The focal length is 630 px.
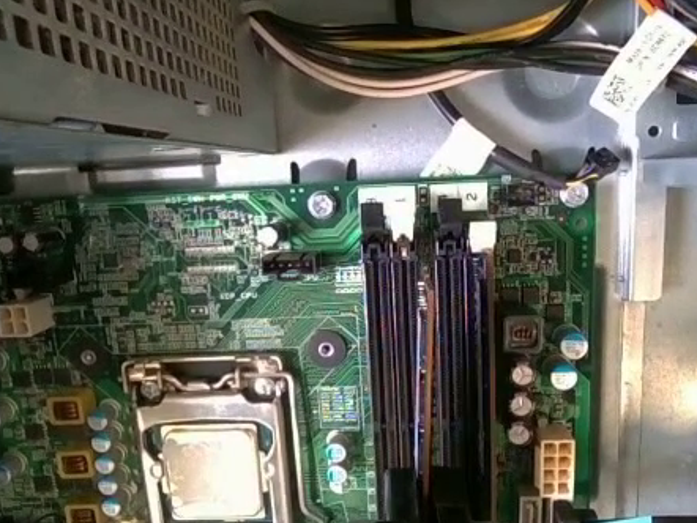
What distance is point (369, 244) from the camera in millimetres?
168

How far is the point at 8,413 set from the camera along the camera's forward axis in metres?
0.20

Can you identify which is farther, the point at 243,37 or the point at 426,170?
the point at 426,170

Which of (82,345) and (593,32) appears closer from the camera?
(593,32)

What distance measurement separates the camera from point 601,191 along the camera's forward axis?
0.599 ft

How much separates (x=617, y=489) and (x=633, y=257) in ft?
0.27

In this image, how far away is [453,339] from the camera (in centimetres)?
16.8

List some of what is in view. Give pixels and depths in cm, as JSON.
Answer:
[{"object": "processor socket", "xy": [216, 473], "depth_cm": 19.3}]

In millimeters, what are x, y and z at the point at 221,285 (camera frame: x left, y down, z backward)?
(38, 8, -190)

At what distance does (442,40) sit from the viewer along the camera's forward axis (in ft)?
0.57

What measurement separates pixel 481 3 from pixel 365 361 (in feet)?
0.36

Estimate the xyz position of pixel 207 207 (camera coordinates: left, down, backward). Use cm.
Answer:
(4.1, -1.6, -18.6)

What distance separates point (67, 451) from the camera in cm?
19.5

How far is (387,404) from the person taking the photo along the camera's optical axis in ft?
0.61

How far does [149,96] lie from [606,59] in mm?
123

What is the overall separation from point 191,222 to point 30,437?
9.1 cm

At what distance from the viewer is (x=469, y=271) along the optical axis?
0.17 m

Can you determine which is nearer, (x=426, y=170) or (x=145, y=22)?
(x=145, y=22)
